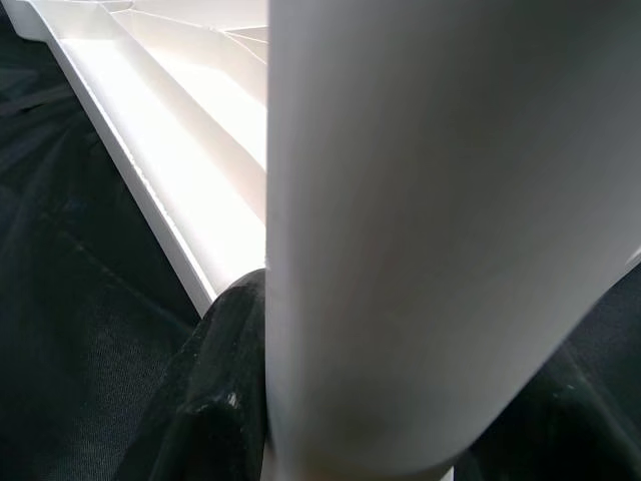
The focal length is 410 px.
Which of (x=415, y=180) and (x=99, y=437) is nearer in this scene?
(x=415, y=180)

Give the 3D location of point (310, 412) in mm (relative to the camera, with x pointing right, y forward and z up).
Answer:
(-2, 60, -26)

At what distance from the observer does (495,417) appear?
0.059 metres

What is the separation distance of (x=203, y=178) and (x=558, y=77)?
0.587 feet

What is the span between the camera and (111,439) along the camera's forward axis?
0.406 feet

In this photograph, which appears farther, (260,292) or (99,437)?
(99,437)

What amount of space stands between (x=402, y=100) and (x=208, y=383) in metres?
0.046

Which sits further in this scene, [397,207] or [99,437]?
[99,437]

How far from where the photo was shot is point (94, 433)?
12.5 cm

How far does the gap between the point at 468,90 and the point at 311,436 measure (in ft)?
0.174

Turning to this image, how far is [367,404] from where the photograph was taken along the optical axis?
56 mm

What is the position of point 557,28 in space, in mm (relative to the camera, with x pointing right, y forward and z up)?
(24, 42, 21)

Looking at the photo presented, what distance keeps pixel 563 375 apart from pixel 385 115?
4.5cm

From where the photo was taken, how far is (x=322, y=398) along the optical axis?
0.058 meters

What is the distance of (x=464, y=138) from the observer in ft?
0.160

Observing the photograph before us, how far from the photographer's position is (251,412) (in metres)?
0.058

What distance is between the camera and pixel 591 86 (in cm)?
4.5

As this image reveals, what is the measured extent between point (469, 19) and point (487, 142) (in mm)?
14

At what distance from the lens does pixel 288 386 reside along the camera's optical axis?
6.1cm

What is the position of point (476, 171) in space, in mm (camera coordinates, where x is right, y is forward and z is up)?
(19, 50, 8)
